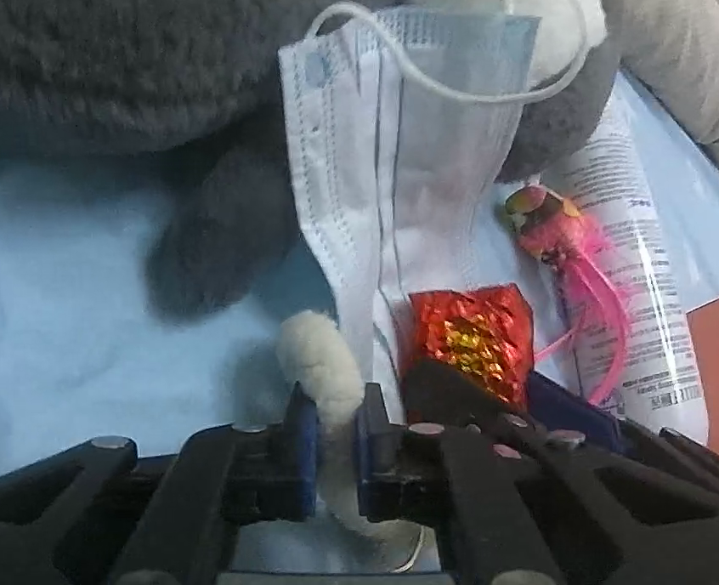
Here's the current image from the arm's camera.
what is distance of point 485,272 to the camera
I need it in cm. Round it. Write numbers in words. twenty-seven centimetres
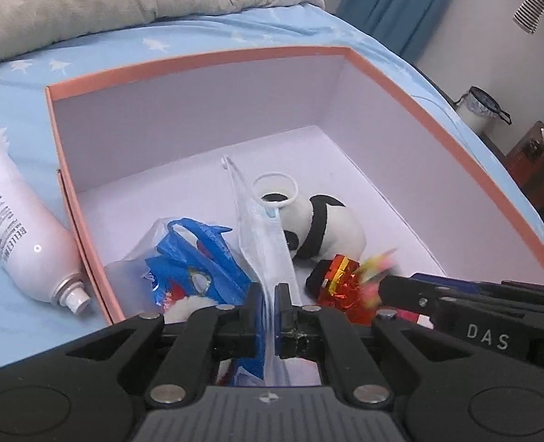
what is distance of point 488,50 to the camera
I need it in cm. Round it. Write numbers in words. one hundred fifty-six centimetres
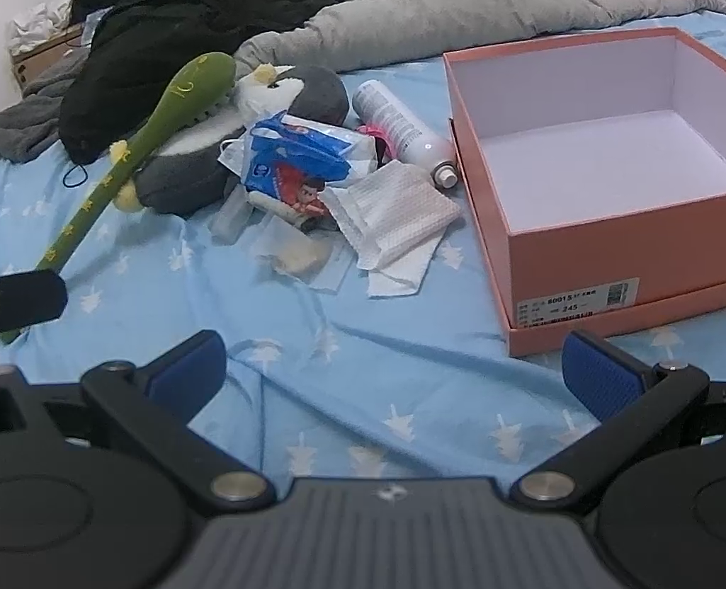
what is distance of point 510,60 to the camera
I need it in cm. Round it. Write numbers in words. fifty-five centimetres
